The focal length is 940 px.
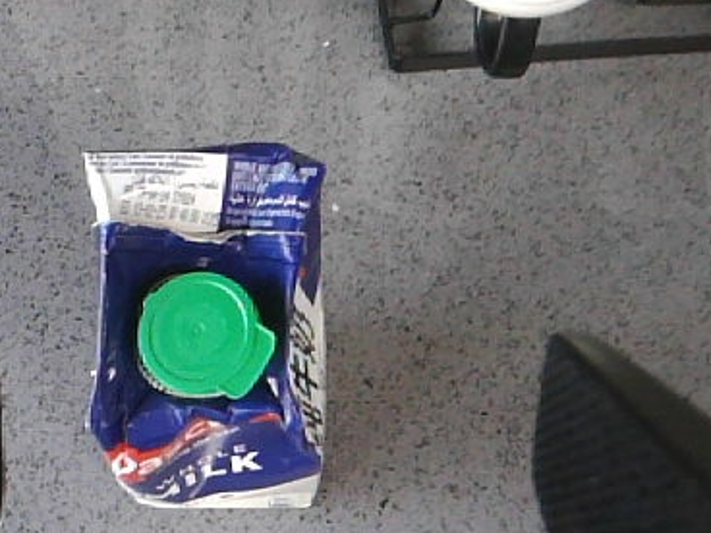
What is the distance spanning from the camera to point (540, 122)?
495 mm

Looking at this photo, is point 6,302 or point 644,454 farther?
point 6,302

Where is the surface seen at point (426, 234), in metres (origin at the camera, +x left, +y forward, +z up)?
(-0.035, 0.469, 0.016)

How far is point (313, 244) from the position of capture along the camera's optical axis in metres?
0.261

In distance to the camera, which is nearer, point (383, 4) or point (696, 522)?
point (696, 522)

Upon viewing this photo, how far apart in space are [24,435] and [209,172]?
22.1 centimetres

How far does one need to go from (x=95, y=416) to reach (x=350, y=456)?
20.4 cm

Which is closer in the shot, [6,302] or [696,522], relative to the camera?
[696,522]

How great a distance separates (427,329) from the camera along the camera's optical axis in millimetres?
453

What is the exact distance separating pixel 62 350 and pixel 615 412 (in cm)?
37.3

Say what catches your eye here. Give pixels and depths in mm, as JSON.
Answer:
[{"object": "milk", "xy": [209, 344], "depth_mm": 239}]

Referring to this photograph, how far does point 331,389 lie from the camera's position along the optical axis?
0.440 m

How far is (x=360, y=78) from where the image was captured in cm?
49.5

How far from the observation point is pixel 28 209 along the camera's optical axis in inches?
17.84

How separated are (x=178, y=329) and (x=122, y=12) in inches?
12.06

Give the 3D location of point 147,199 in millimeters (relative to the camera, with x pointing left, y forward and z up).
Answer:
(55, 246, 17)

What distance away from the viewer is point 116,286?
0.244m

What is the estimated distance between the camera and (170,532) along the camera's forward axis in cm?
41.2
